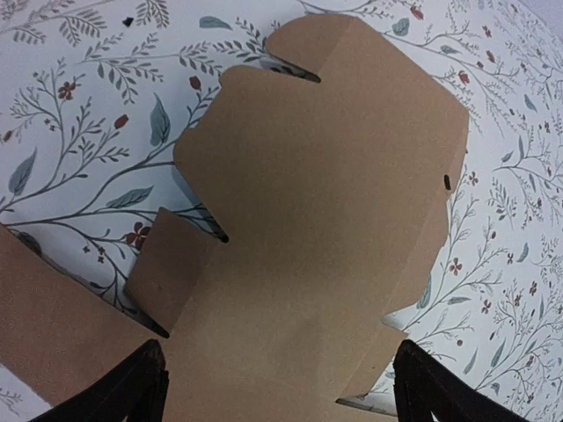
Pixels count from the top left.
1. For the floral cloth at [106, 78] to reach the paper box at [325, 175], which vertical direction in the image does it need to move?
down
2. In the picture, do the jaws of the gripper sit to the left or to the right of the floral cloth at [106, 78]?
right
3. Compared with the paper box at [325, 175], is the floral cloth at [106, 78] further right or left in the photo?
left
